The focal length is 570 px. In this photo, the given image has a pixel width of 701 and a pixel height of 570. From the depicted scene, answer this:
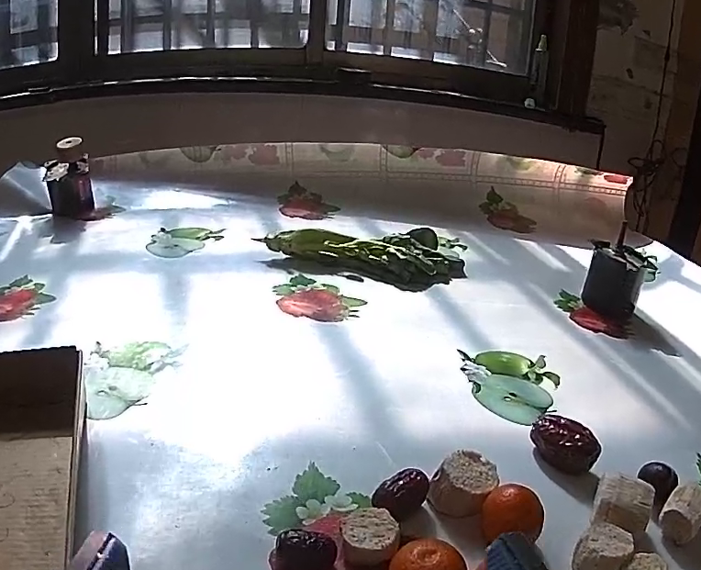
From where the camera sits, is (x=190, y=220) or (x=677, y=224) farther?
(x=677, y=224)

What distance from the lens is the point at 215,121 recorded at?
1.289 m

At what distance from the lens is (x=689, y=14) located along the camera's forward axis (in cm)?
124.7

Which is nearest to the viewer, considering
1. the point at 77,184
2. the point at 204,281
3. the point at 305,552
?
the point at 305,552

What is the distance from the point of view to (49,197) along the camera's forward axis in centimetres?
67.1

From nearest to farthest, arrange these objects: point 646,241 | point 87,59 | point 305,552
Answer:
point 305,552, point 646,241, point 87,59

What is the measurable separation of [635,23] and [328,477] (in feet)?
5.078

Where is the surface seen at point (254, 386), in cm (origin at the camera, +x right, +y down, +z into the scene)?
(-6.1, 6.4, 35.0)

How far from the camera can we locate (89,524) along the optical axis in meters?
0.232

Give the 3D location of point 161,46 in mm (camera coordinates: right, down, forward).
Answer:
(-479, -651, 1346)

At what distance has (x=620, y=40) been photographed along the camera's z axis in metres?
1.327

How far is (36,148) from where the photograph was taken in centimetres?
123.1

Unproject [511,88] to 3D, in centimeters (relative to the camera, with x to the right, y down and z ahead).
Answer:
(43.6, -54.4, 143.1)

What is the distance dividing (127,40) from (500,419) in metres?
1.404

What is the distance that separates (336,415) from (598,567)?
0.175 metres

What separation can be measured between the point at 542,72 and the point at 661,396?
124.7 cm

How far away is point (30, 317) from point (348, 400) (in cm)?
27.1

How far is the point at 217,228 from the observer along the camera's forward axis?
61.9 cm

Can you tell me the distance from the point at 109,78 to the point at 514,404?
1353 millimetres

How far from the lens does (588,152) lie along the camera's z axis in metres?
1.439

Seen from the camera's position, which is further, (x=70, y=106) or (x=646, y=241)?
(x=70, y=106)

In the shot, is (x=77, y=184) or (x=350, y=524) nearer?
(x=350, y=524)

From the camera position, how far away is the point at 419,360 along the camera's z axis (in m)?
0.398
